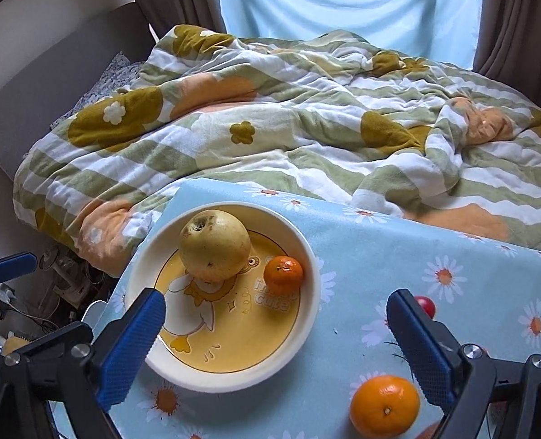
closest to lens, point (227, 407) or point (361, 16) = point (227, 407)
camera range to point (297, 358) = 236 mm
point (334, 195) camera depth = 527 mm
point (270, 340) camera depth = 242 mm
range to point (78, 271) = 998 mm
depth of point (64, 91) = 864 mm
